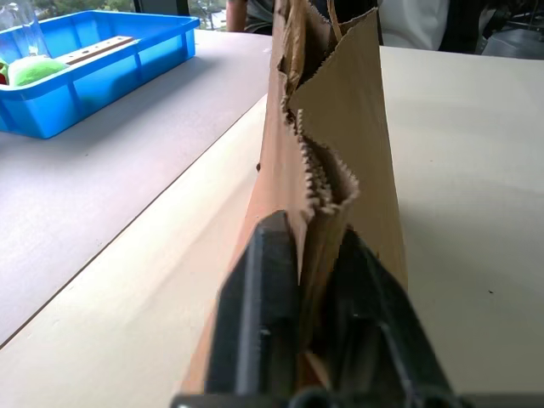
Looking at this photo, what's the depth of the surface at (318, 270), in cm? 6.6cm
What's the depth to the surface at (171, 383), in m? 0.165m
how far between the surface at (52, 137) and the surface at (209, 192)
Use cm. 21.5cm
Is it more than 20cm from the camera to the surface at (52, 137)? Yes
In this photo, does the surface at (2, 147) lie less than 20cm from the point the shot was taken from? No
